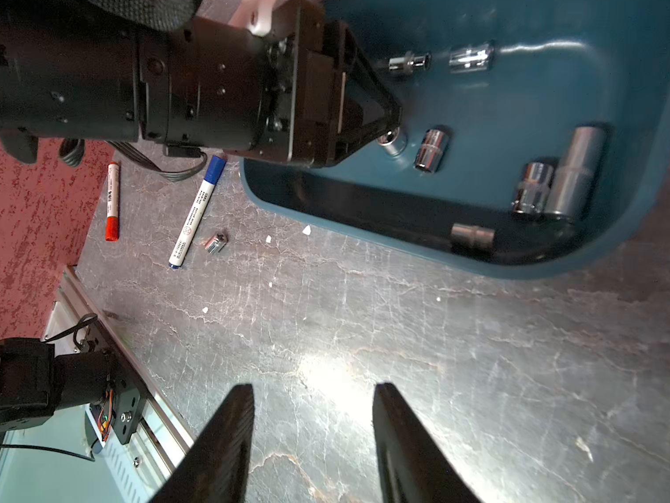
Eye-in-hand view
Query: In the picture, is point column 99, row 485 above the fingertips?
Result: No
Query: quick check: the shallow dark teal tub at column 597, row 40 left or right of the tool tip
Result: Right
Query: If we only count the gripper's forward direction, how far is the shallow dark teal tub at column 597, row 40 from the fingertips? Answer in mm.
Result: 142 mm
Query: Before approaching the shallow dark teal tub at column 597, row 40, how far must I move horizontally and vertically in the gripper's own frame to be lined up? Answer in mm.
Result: Right by 169 mm and up by 105 mm
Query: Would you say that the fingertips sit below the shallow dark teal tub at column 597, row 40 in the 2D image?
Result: Yes
